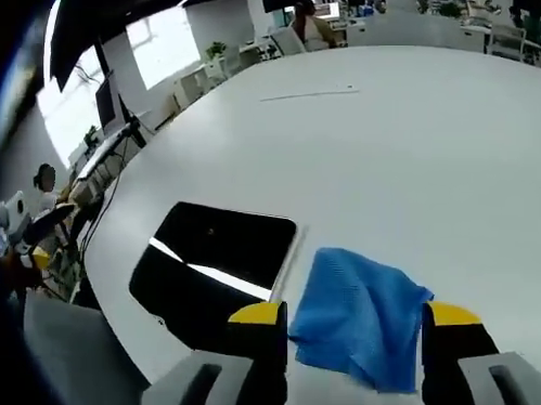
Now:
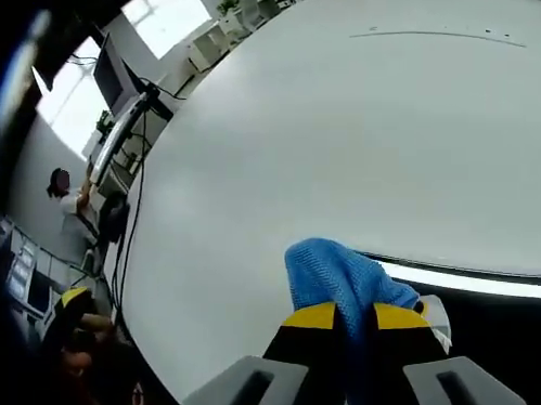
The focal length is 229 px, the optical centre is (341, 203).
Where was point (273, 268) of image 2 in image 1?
[153, 211]
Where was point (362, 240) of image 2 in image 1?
[182, 197]
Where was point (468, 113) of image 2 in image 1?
[258, 141]
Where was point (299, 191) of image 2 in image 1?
[174, 182]
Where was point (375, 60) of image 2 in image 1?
[242, 117]
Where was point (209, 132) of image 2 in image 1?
[156, 157]
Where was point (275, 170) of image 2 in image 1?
[171, 174]
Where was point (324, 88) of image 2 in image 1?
[210, 135]
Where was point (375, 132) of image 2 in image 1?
[212, 156]
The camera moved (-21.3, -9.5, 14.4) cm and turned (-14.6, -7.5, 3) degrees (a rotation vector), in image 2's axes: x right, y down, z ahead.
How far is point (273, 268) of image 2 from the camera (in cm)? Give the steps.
Match in image 1: (153, 211)
Lens distortion: too large to triangulate
Depth by eye ≈ 16.2 cm
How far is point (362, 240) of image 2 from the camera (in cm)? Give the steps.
Match in image 1: (182, 197)
Lens distortion: too large to triangulate
Depth by eye ≈ 15.0 cm
